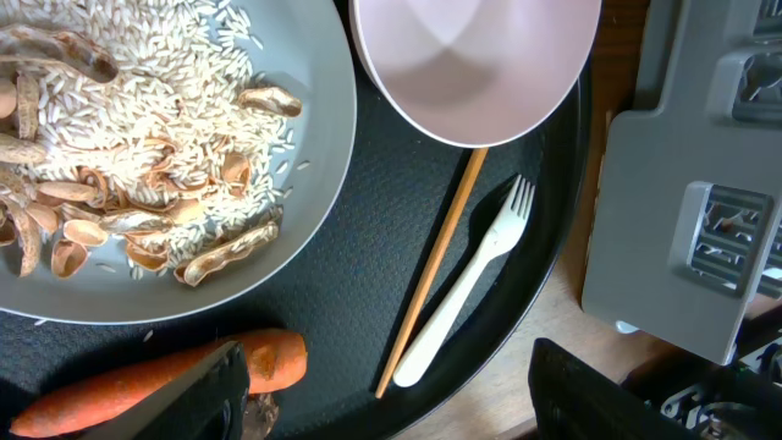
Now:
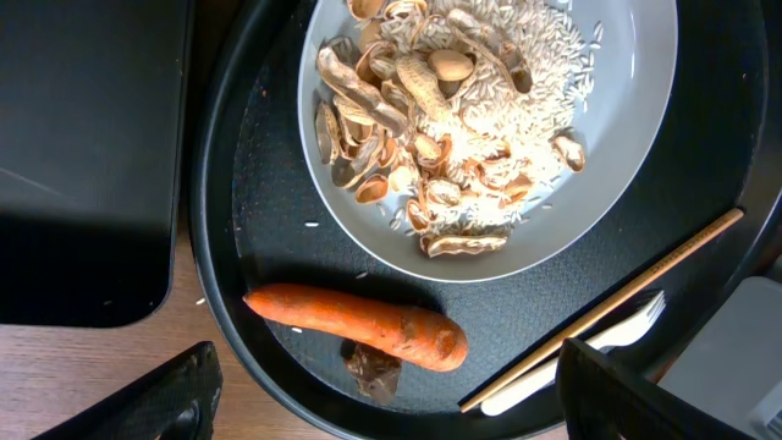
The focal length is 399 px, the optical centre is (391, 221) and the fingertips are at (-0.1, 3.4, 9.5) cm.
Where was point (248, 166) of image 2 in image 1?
out of view
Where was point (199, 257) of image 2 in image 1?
out of view
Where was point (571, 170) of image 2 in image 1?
[293, 116]
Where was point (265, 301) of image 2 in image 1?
[28, 424]
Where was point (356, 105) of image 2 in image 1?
out of view
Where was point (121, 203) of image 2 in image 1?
out of view
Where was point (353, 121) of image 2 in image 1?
out of view
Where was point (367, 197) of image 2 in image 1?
[72, 266]
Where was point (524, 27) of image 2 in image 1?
[81, 3]
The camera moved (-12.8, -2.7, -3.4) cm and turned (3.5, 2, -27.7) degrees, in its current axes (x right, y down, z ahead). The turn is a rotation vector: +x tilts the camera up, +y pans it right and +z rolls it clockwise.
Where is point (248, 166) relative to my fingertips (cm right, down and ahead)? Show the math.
Same point in image 1: out of view, so can't triangulate
Estimated depth: about 18.5 cm
Right of the camera = (x - centre x) * depth / focal length = (248 - 391) * 18.5 / 399 = -6.6 cm
Down from the camera = (y - centre y) * depth / focal length = (166 - 221) * 18.5 / 399 = -2.6 cm
From the fingertips = (right, down, depth) - fingertips = (-6.6, -2.6, 18.5) - (-0.1, 3.4, 9.5) = (-6.5, -6.0, 9.0) cm
Is that point where the fingertips would close? no
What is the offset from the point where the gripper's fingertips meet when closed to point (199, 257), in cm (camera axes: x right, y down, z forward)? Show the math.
Same point in image 1: out of view, so can't triangulate
Estimated depth: about 17.8 cm
Right of the camera = (x - centre x) * depth / focal length = (199 - 391) * 17.8 / 399 = -8.6 cm
Down from the camera = (y - centre y) * depth / focal length = (257 - 221) * 17.8 / 399 = 1.6 cm
From the fingertips = (right, down, depth) - fingertips = (-8.6, 1.6, 17.8) - (-0.1, 3.4, 9.5) = (-8.5, -1.8, 8.3) cm
Is that point where the fingertips would close? no
